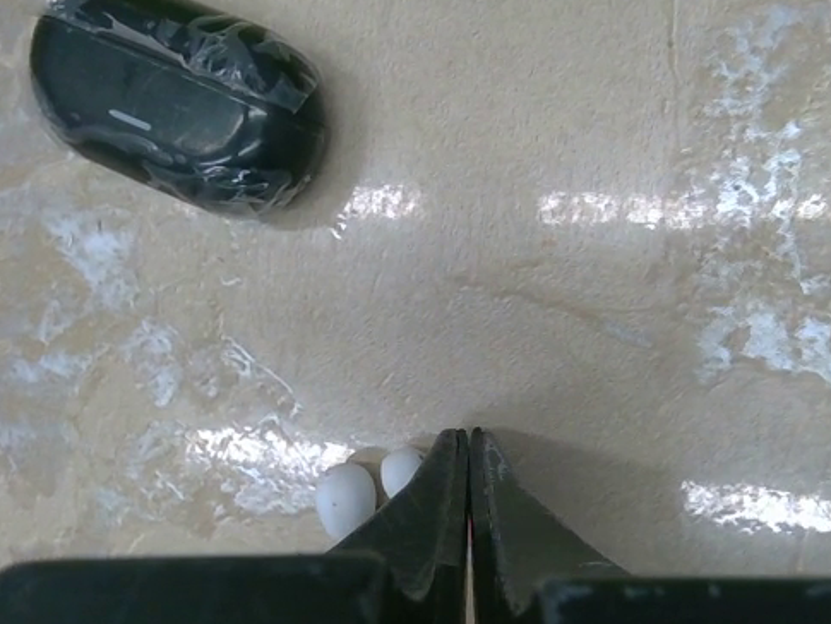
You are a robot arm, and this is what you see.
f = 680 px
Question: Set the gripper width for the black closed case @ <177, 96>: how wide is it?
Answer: In reality, the black closed case @ <177, 96> is 0.037 metres wide.

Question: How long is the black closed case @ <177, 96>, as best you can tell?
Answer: The longest side of the black closed case @ <177, 96> is approximately 0.065 metres.

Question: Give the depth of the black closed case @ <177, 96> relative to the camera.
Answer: The black closed case @ <177, 96> is at a depth of 0.132 metres.

